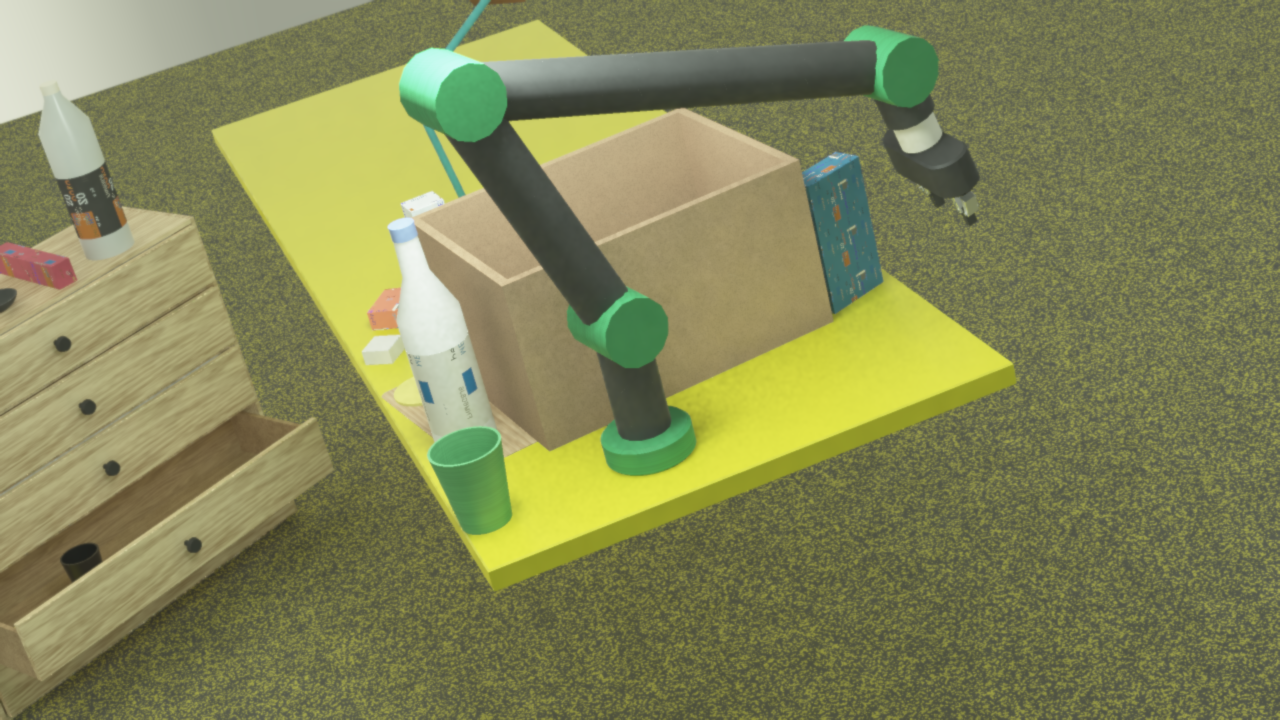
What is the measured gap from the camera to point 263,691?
350.0 centimetres

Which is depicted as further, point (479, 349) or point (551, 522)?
point (479, 349)

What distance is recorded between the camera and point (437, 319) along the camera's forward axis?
2440 millimetres

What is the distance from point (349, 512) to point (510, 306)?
5.389ft

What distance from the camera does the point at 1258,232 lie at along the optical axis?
4127mm

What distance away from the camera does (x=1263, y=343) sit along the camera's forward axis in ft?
12.301

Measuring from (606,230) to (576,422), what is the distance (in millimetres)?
365

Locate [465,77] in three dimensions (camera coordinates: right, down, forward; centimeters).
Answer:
(-17.5, -28.4, 213.7)

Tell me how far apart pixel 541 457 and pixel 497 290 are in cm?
21.1

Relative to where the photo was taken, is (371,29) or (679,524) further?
(371,29)

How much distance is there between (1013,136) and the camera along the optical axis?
4819 mm

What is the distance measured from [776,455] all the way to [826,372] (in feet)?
0.607

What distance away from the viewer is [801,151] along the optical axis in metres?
5.031

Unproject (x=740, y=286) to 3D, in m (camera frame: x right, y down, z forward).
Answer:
(0.121, -0.088, 2.551)

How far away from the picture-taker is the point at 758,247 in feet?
8.350

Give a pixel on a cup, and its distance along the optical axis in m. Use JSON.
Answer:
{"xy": [473, 478], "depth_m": 2.325}

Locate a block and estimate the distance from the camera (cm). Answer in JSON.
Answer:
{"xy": [383, 350], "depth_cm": 281.2}

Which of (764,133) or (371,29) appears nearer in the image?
(764,133)

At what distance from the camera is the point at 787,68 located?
7.727 ft
